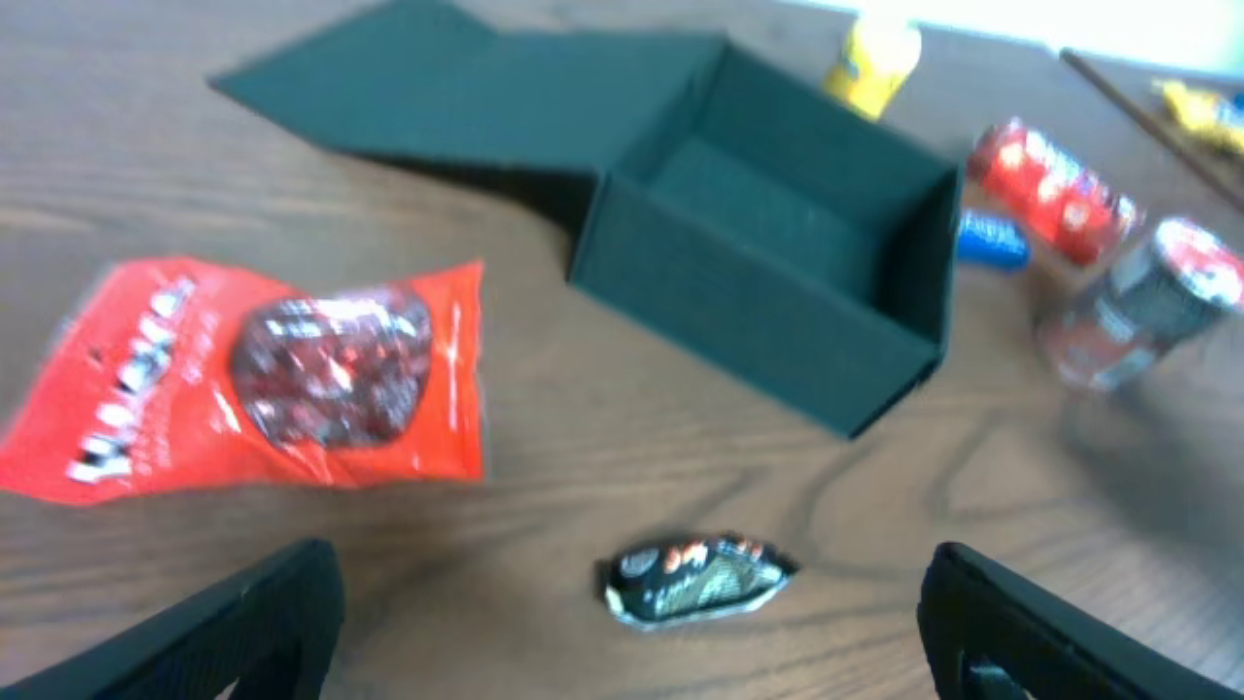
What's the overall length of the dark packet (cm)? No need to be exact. 8 centimetres
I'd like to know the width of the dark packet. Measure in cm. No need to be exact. 3 centimetres
